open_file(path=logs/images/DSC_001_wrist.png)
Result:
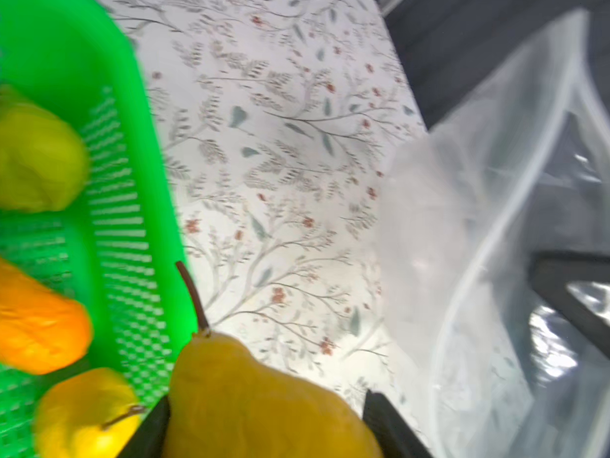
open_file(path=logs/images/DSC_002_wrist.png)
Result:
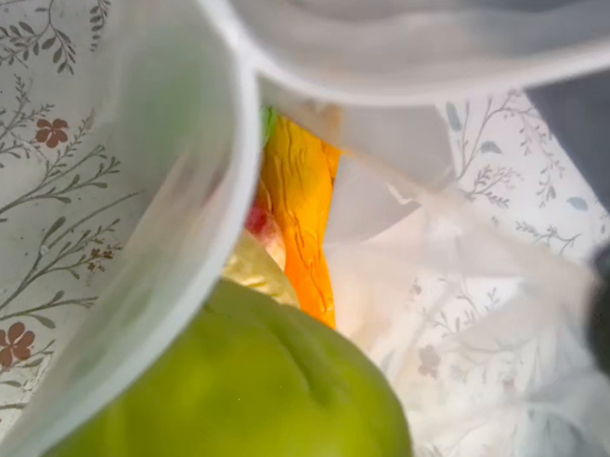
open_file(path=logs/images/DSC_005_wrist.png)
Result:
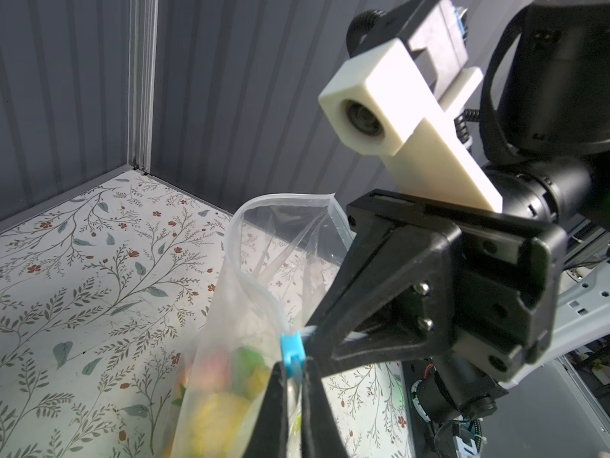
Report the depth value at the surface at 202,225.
56.8 centimeters
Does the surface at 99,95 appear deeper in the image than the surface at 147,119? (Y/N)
N
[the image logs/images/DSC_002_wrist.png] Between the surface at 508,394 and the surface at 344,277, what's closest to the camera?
the surface at 344,277
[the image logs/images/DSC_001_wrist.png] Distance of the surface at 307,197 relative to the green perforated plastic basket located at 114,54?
24.3 centimeters
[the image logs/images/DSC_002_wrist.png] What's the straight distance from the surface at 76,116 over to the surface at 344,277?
16.9 centimeters
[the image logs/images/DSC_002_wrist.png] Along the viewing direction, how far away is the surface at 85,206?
25.0 centimeters
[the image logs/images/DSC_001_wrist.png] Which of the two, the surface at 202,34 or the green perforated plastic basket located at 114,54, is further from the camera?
the surface at 202,34
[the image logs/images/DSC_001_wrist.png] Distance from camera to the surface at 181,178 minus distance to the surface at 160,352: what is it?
10.9 centimeters
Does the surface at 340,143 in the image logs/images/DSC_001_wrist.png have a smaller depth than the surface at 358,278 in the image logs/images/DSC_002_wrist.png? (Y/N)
N
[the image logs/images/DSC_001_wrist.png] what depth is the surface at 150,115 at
19.1 centimeters
